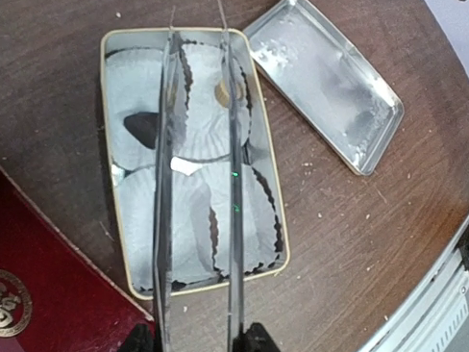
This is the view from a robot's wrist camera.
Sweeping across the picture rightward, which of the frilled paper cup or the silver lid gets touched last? the silver lid
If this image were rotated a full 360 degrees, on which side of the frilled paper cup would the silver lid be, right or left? right
